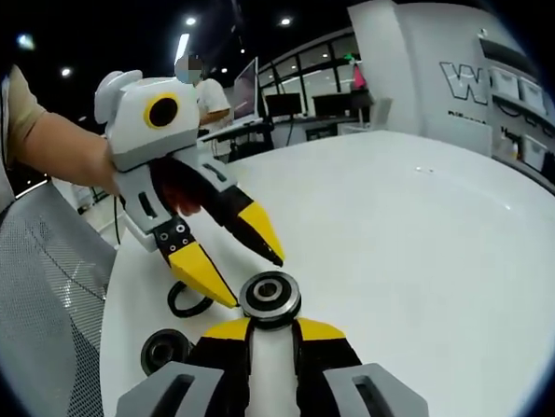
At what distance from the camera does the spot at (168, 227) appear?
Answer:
About 0.113 m.
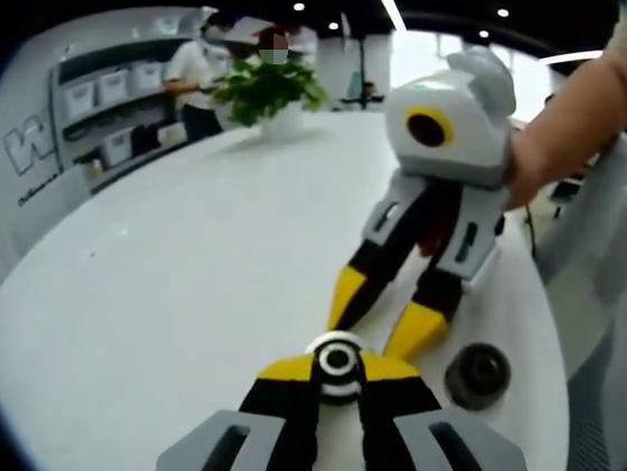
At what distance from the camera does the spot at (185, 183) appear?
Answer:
About 0.479 m.
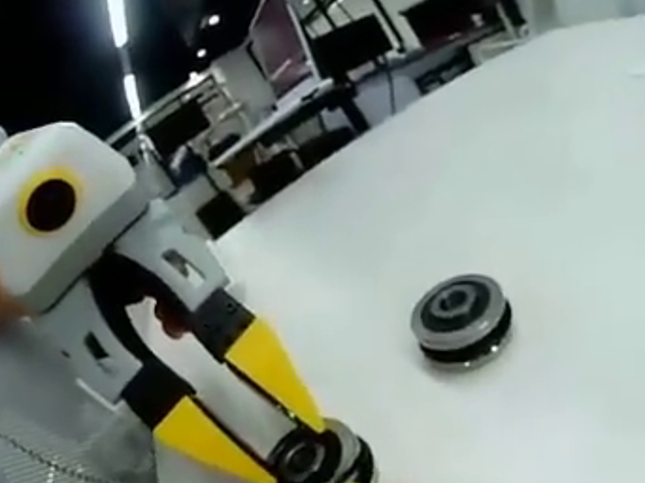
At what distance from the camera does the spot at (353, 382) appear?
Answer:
About 0.180 m.
